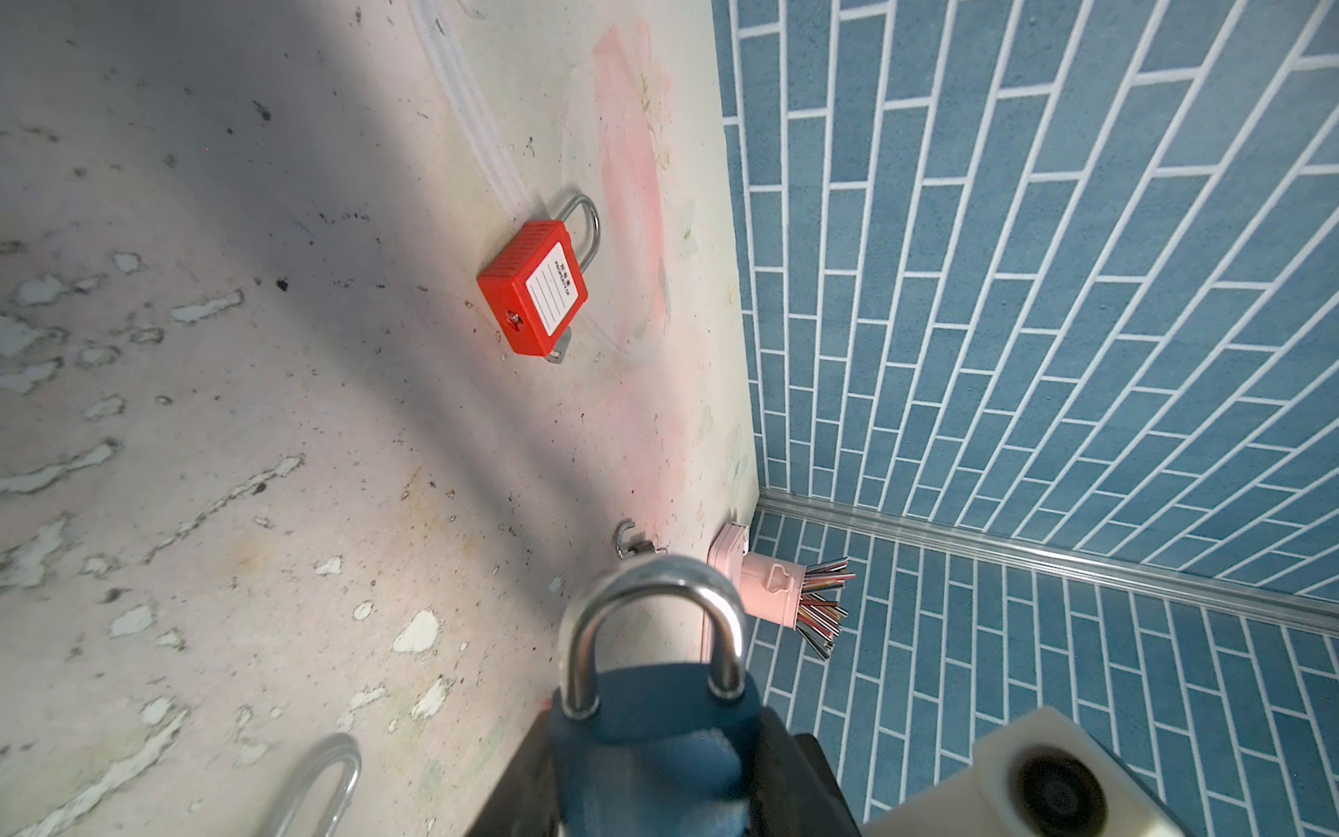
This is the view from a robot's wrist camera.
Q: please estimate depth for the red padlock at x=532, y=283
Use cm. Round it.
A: 20 cm
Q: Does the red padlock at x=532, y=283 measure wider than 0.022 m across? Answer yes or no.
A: Yes
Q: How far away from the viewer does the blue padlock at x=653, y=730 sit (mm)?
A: 79 mm
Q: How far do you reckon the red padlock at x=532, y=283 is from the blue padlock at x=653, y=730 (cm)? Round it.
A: 18 cm
